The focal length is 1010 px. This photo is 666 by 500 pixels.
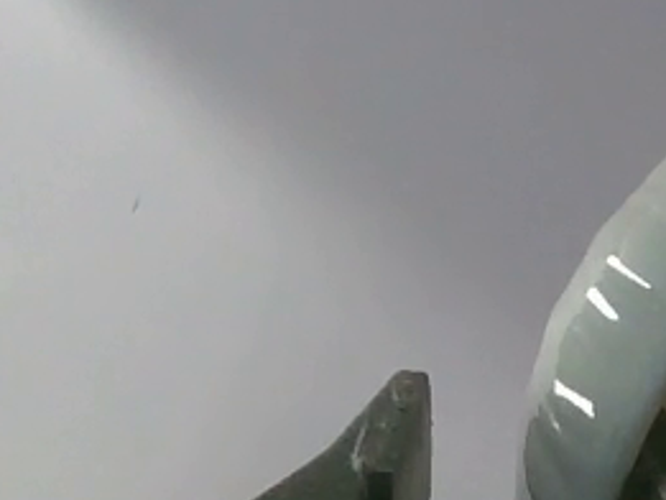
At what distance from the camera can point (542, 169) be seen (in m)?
0.58

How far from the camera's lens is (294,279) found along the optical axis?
0.66 metres

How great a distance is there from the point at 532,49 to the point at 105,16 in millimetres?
345

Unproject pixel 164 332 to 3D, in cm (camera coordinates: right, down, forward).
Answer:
(-11.0, 5.6, 70.2)

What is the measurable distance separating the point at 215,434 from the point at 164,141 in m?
0.21

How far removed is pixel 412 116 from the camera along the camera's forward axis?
25.03 inches

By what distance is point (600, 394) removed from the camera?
114 mm

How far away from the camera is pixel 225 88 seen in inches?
28.22

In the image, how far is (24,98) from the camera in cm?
81.7

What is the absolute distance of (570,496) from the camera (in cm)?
11.5

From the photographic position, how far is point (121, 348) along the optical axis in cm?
71.7

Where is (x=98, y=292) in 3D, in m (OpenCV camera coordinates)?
(-0.160, 0.030, 0.739)

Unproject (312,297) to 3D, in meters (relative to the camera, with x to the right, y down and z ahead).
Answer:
(-0.011, 0.030, 0.646)

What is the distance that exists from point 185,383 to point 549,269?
260 mm

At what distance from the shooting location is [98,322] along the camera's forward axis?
2.404 ft
